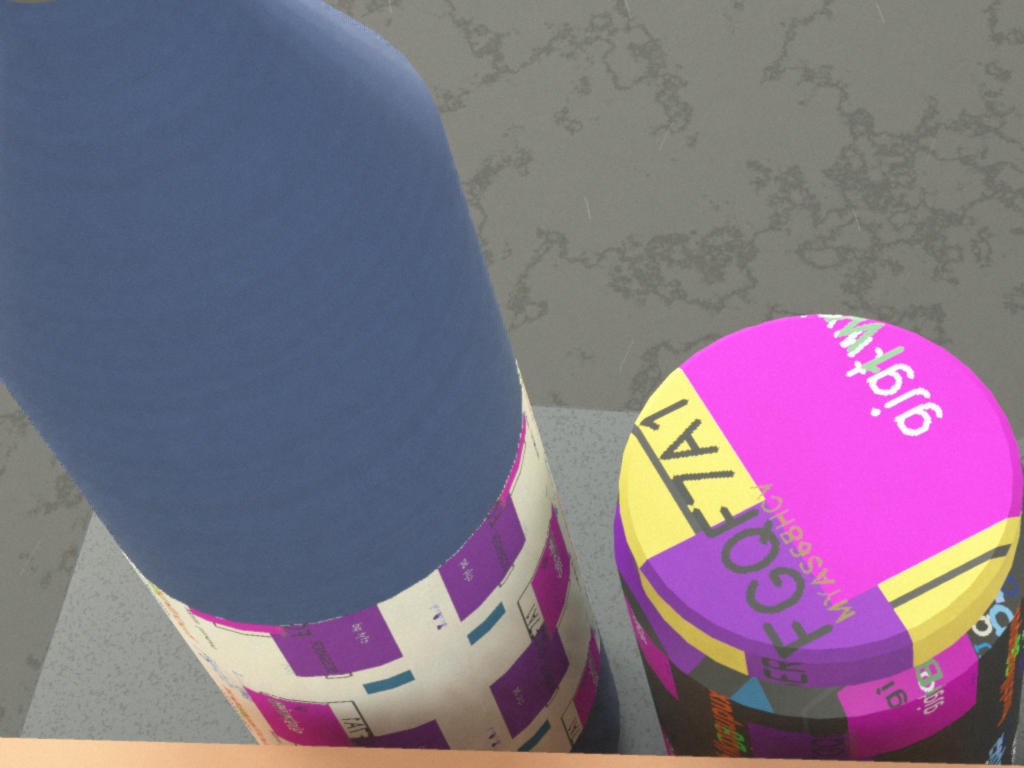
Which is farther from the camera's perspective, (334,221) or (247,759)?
(247,759)

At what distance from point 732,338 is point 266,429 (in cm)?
12.7

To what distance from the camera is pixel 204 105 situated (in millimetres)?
296

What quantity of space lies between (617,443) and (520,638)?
15.6 centimetres

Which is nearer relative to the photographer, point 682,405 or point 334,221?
point 334,221

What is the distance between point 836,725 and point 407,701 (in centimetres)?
8.8

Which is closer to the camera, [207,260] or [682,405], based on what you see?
[207,260]

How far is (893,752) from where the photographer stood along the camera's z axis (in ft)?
1.336

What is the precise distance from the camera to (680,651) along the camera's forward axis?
40.0cm

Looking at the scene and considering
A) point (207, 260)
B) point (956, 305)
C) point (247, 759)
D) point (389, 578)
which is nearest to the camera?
point (207, 260)

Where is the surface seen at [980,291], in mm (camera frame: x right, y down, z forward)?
(313, -62, 1342)

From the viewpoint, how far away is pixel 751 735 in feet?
1.333

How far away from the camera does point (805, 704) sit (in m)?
0.390

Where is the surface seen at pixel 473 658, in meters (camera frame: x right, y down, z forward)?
(-0.008, 0.057, 0.414)

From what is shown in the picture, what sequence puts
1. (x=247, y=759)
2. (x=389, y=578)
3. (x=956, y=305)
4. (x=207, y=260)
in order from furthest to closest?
(x=956, y=305), (x=247, y=759), (x=389, y=578), (x=207, y=260)

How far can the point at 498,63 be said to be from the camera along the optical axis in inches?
60.03

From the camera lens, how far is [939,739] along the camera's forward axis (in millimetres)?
411

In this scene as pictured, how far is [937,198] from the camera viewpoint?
138.9 cm

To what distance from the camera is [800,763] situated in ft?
1.264

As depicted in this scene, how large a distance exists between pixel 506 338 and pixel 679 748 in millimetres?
119

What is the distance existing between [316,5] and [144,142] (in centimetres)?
4.7

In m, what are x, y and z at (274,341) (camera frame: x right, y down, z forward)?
(-0.037, -0.007, 0.313)

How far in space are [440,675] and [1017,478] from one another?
0.122m
